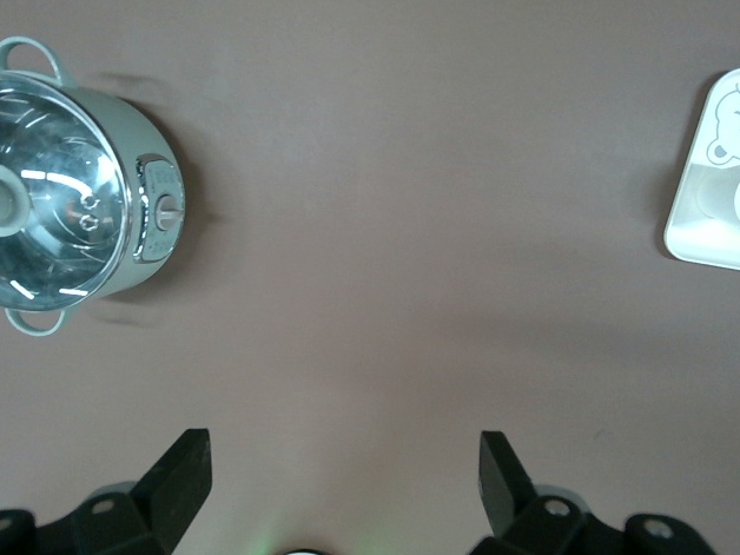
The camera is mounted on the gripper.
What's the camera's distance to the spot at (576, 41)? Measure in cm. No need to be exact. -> Around 52 cm
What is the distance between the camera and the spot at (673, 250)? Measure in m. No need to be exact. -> Around 0.55 m
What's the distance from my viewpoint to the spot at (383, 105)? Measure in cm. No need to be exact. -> Around 55 cm
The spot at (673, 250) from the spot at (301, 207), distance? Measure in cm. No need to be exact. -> Around 46 cm
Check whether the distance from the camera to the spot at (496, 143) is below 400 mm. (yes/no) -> No
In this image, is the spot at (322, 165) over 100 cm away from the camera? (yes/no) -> No
